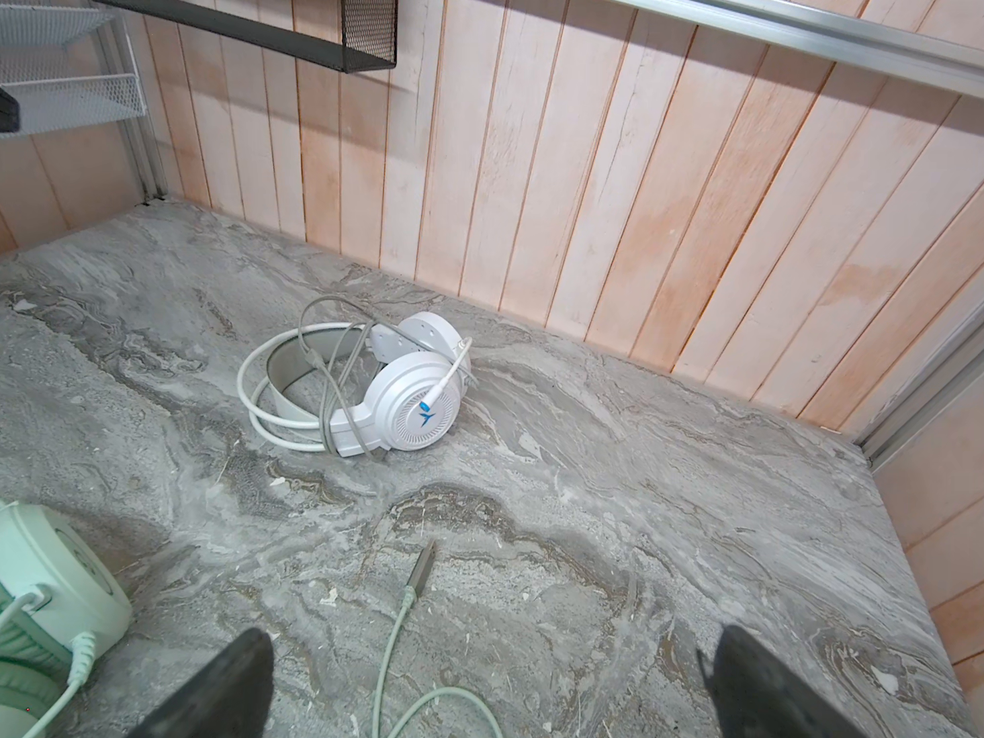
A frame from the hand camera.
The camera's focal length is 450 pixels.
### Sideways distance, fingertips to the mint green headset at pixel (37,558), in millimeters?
240 mm to the left

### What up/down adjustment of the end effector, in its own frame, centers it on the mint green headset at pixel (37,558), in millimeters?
96 mm down

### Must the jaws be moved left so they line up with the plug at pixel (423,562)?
yes

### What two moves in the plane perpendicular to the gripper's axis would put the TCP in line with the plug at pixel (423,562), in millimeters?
50 mm to the left / 189 mm down

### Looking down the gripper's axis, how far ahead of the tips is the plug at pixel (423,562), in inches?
about 8.1 in

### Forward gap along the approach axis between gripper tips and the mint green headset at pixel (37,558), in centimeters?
about 12.0 cm

